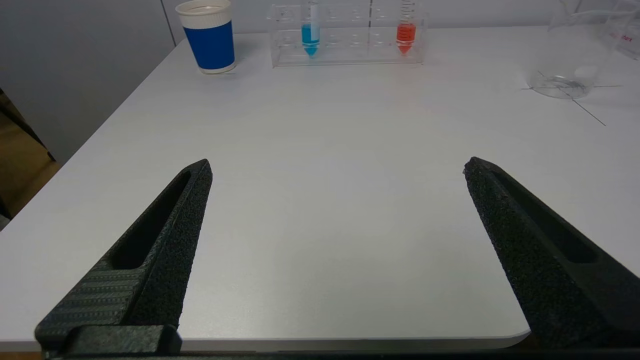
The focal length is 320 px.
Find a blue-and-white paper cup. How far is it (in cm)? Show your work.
Position in the image: (207, 45)
Endpoints: (187, 38), (232, 34)
Size in the image = √((232 - 187)² + (38 - 34)²) = 45 px
Physical size ≈ 6.3 cm
Depth = focal length · physical size / size in the image = 320 · 6.3 / 45 = 44.8 cm
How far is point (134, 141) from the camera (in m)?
0.374
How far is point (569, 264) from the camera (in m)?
0.071
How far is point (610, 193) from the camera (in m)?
0.288
